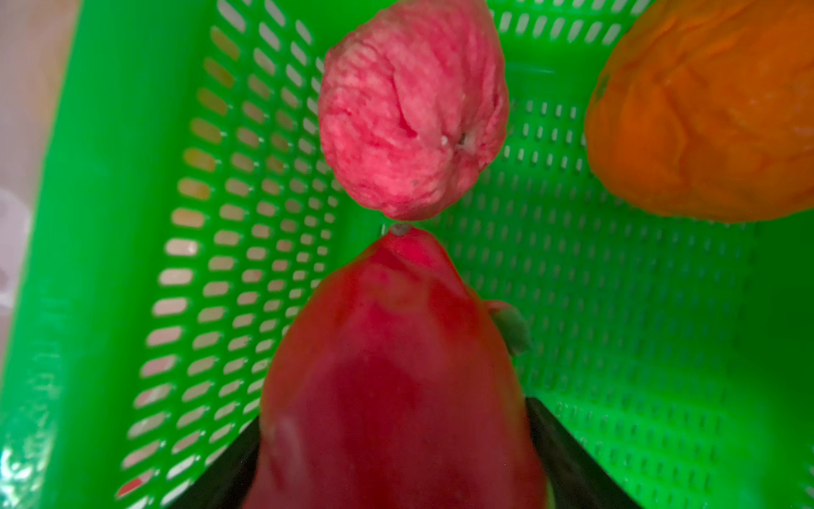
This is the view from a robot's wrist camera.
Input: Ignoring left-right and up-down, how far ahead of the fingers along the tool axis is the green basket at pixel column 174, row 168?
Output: 16 millimetres
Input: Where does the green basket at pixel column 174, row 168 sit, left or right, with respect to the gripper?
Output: left
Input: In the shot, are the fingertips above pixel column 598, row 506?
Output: yes
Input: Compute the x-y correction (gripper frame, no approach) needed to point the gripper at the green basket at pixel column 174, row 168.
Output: left: 64 millimetres / up: 72 millimetres
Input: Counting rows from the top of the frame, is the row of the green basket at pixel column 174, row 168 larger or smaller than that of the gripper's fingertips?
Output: smaller
